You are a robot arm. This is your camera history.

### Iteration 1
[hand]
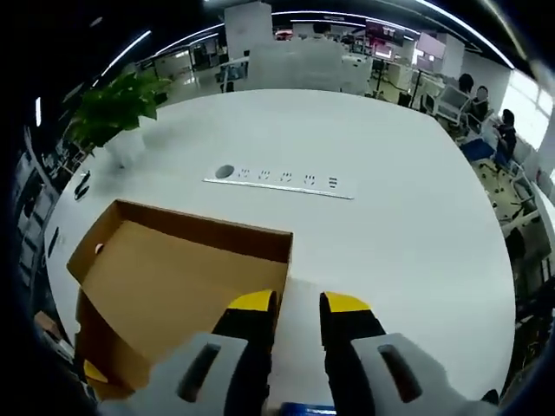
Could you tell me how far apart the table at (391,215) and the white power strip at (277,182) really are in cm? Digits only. 20.3
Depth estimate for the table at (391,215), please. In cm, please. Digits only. 26.8
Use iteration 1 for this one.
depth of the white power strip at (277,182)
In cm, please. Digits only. 31.9
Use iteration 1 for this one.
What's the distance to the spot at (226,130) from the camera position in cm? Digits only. 45.4

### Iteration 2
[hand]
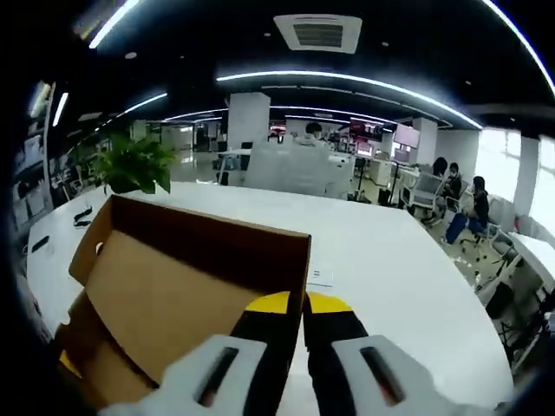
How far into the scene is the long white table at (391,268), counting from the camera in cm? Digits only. 41.4
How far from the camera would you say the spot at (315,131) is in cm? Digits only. 258.0
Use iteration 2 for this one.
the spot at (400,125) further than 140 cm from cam yes

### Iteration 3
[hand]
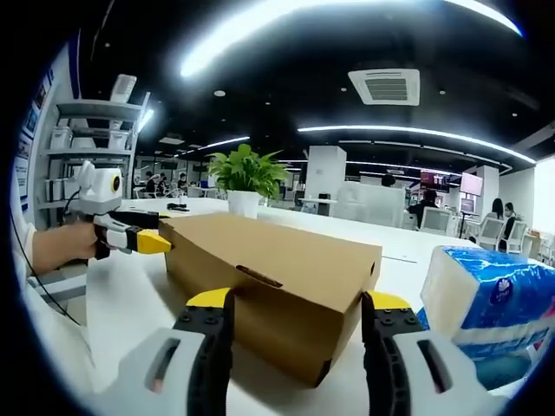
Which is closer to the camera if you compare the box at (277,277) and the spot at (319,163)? box at (277,277)
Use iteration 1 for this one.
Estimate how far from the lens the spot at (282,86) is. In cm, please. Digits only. 71.6
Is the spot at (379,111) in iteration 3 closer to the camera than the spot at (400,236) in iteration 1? no

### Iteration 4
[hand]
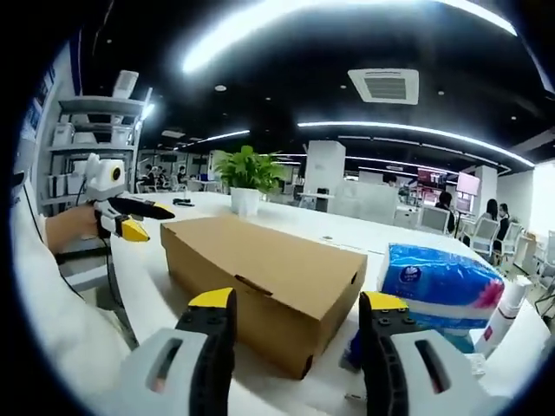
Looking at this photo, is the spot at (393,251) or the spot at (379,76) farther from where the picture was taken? spot at (379,76)
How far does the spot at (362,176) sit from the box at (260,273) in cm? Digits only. 563.5
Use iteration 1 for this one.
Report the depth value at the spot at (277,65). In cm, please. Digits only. 64.7
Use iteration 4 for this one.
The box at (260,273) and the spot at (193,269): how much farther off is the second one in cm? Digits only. 3.8
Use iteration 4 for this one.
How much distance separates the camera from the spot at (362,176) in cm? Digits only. 521.9
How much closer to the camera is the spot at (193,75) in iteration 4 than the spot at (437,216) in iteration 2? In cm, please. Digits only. 64.0
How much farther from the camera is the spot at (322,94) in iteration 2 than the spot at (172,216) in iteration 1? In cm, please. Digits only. 428.4
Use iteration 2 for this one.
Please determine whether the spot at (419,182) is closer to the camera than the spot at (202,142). yes
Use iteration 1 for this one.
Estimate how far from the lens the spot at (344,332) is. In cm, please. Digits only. 6.4
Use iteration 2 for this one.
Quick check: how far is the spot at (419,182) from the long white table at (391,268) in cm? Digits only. 229.8
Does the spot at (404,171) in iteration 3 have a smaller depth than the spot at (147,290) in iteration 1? no
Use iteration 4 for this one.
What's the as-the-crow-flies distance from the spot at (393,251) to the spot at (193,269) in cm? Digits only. 22.4
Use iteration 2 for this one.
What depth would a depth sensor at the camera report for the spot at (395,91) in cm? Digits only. 317.9
